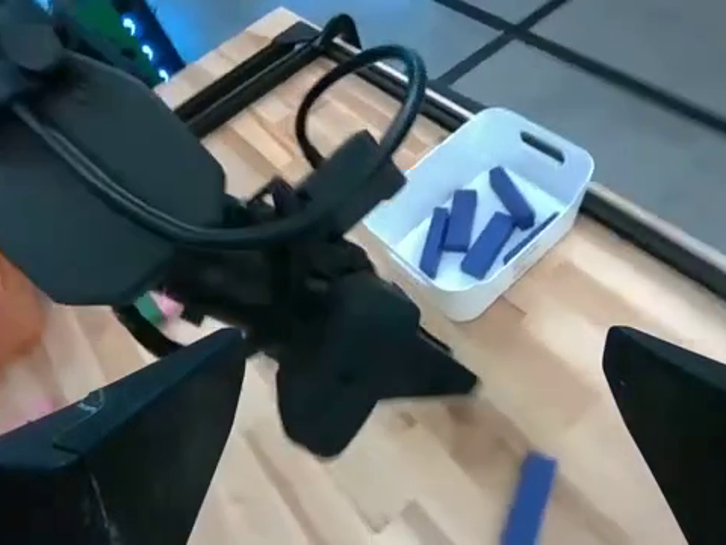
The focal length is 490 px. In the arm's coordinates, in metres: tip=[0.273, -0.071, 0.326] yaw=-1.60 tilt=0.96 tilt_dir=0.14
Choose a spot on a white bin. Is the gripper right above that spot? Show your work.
White bin: at (486, 209)
Spot straight below the gripper: (503, 521)
Offset right in the picture ≈ 0.018 m (measured in the arm's xy plane; from this camera angle, the point appears left of the landing spot)
Offset up in the picture ≈ 0.301 m
Picture right, in the arm's axes = (cos(yaw), sin(yaw)) = (cos(-1.60), sin(-1.60)) = (-0.029, -1.000)
Picture up, in the arm's axes = (-sin(yaw), cos(yaw)) = (1.000, -0.029)
Move = offset right × picture right + offset up × picture up = 0.018 × (-0.029, -1.000) + 0.301 × (1.000, -0.029) = (0.300, -0.027) m
Goal = tip + move = (0.273, -0.071) + (0.300, -0.027) = (0.573, -0.098) m
Length of the move = √(0.300² + (-0.027)²) = 0.301 m
Lined up (within 0.02 m)? 0.301 ≥ 0.02, so no
